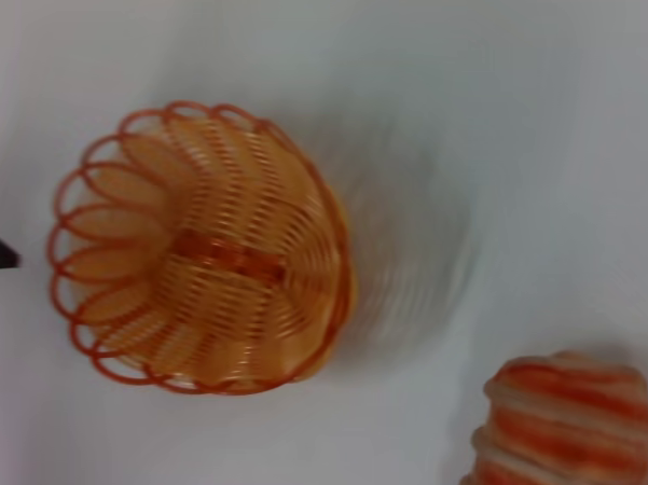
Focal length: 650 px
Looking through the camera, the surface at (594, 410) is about 21 centimeters away.
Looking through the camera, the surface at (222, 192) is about 34 centimeters away.
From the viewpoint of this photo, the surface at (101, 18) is 46 centimeters away.
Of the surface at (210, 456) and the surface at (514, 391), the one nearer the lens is the surface at (514, 391).
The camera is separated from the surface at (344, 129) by 33 centimeters.
